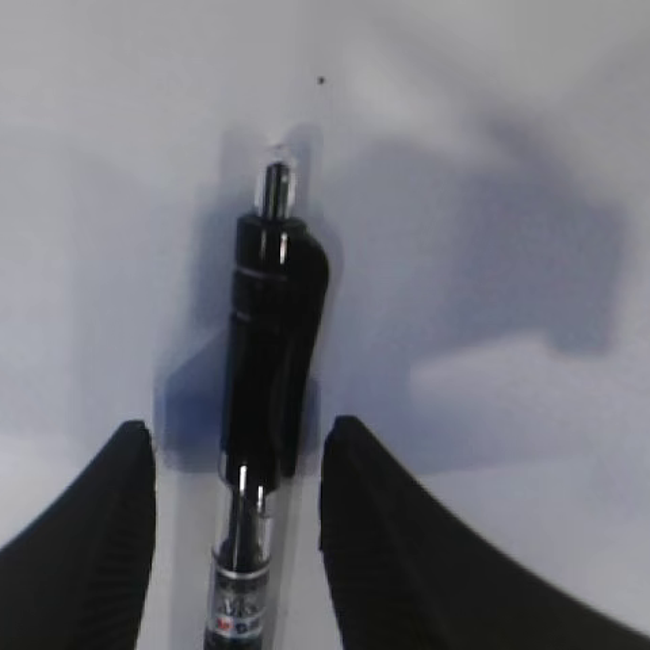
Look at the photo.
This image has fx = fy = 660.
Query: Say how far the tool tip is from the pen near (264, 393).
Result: 0.5 in
